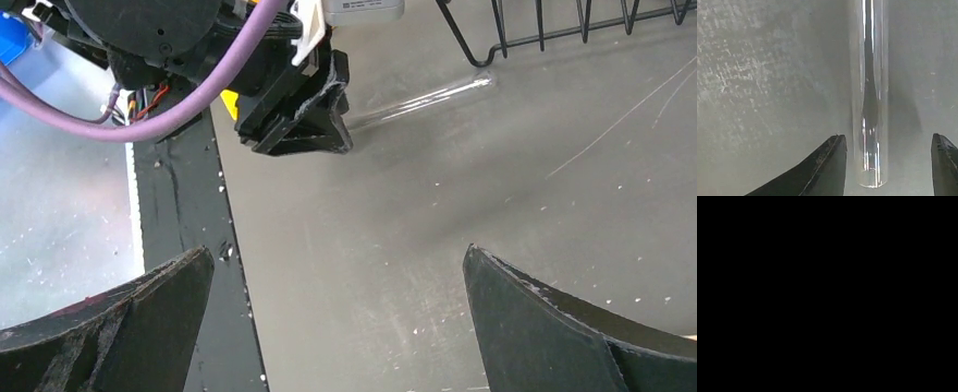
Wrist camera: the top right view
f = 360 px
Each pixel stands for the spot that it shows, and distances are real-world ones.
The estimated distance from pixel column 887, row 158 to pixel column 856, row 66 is 1.8 inches.
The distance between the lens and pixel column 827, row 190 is 4.2 inches.
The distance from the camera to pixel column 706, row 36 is 6.1 inches.
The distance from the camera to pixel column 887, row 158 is 6.6 inches.
